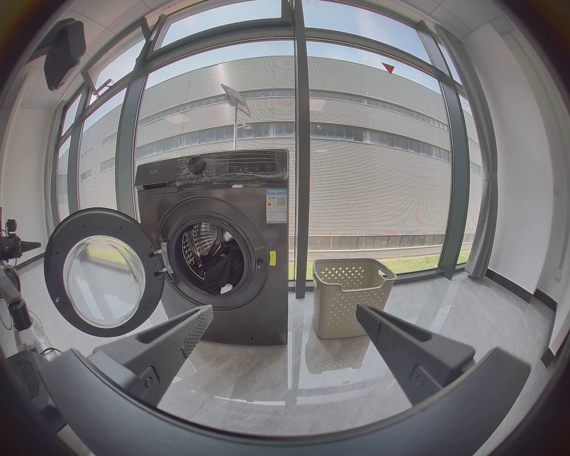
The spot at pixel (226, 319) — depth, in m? 0.574m.
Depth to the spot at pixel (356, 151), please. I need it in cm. Approximately 91.3cm.
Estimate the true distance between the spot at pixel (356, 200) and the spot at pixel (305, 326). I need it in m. My estimate is 0.843m.
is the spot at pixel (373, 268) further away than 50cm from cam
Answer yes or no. yes
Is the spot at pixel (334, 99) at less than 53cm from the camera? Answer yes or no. no
